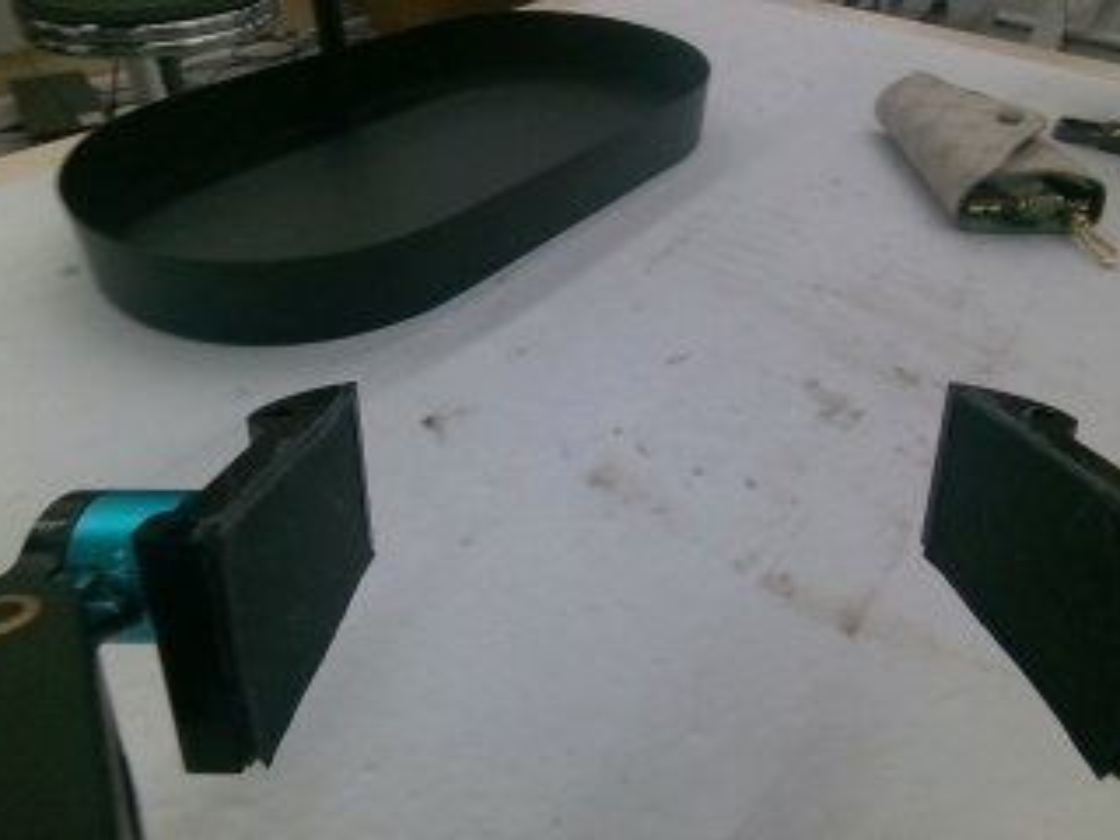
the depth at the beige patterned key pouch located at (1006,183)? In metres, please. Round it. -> I'd estimate 0.30 m.
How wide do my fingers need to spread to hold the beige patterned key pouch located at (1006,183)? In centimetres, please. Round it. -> That'd be about 6 cm.
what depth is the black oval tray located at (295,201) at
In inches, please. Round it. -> Around 12 in.
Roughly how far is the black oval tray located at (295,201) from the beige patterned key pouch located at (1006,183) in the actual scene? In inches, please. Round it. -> It's about 11 in.
